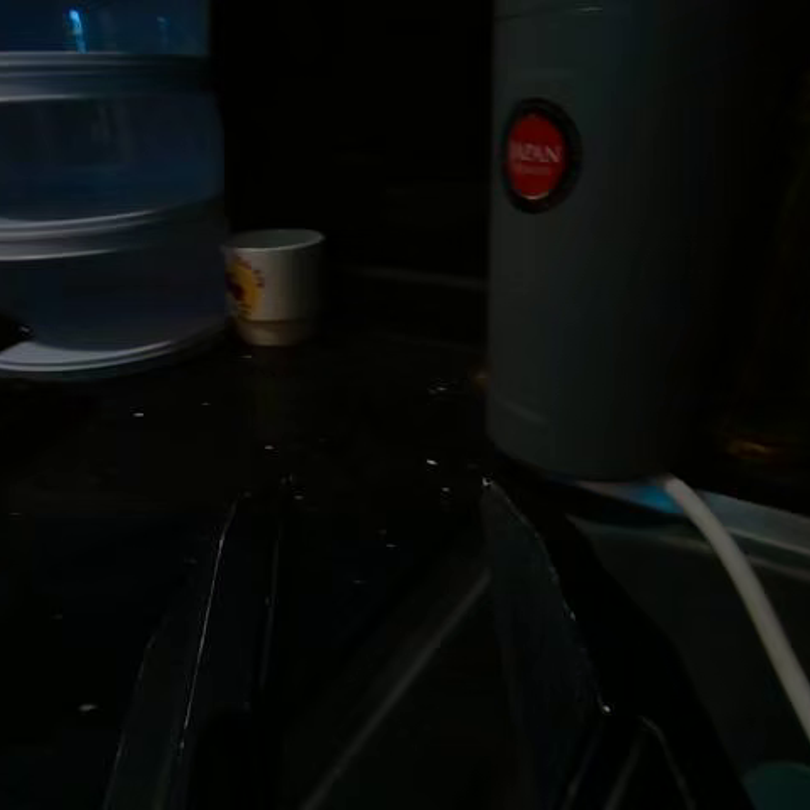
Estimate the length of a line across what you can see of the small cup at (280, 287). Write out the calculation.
Actual size ≈ 7.1 cm
Opposite edges: (228, 287), (319, 287)
Size in the image = 319 − 228 = 91 px
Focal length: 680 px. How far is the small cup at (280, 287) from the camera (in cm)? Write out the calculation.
Depth = focal length × actual size / size in the image = 680 × 7.1 / 91 = 53.1 cm
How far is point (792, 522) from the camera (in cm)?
33.2
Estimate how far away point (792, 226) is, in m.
0.306
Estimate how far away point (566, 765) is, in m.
0.066
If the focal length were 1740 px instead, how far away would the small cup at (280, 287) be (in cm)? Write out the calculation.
Depth = focal length × actual size / size in the image = 1740 × 7.1 / 91 = 135.8 cm
